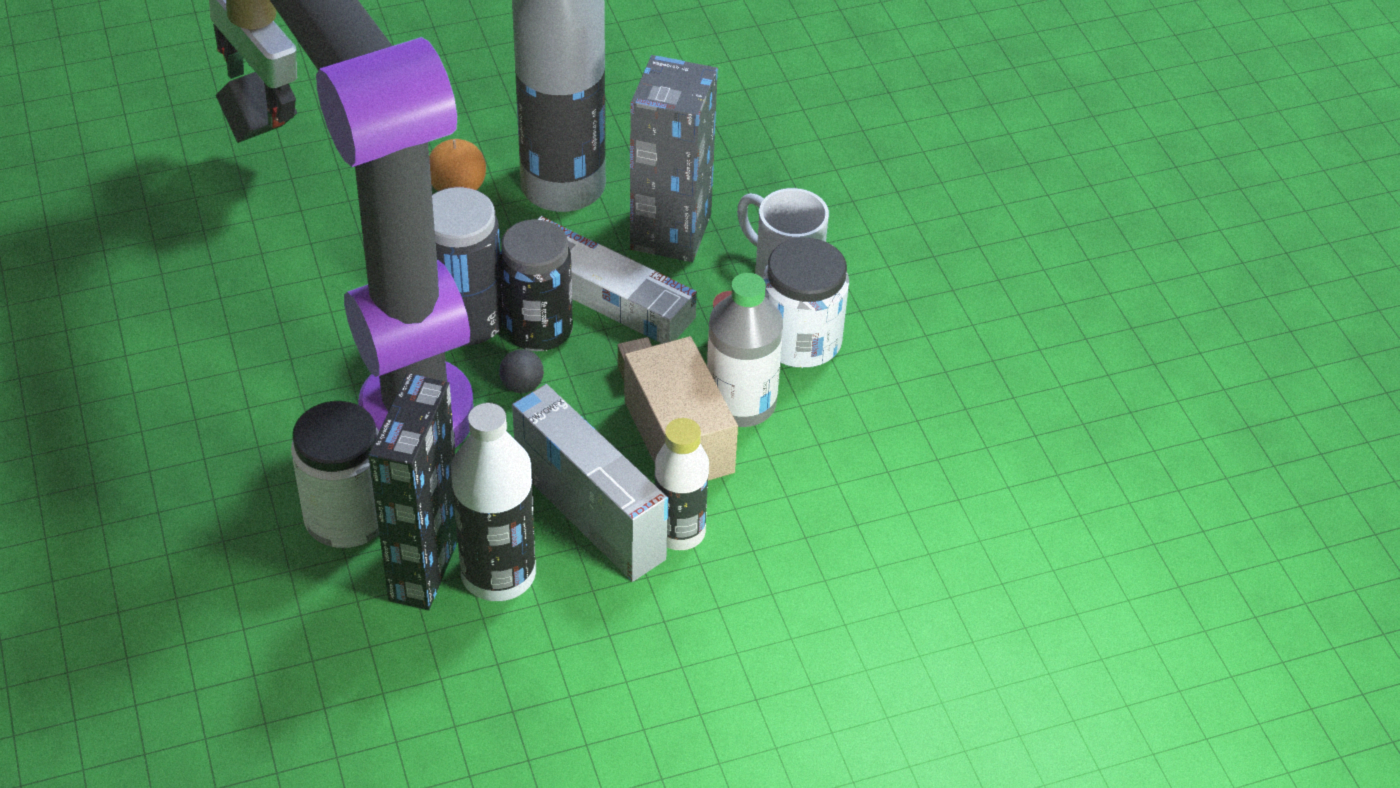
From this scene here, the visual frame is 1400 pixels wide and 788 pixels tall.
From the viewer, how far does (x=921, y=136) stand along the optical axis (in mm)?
2259

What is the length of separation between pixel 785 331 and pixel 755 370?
0.085 meters

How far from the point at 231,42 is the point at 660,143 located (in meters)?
0.436

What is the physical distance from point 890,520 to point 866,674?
169 millimetres

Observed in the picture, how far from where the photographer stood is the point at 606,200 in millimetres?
2181

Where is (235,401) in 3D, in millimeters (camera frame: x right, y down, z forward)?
(-434, 7, 1987)

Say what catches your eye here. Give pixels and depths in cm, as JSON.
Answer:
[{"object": "box", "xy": [672, 157], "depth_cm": 202.6}]

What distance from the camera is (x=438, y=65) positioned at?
65.16 inches

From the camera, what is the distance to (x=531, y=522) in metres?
1.802

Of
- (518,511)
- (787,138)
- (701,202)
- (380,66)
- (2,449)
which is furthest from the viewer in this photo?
(787,138)

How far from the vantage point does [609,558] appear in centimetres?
187.6

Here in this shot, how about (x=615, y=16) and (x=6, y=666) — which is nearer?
(x=6, y=666)

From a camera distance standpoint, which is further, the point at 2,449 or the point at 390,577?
the point at 2,449

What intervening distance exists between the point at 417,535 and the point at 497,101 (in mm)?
676

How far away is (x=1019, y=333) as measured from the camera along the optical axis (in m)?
2.073

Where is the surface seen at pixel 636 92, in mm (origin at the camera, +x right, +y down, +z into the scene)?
(-60, -283, 1998)

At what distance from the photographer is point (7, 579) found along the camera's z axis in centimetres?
184.5

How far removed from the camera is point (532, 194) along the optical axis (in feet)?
7.106
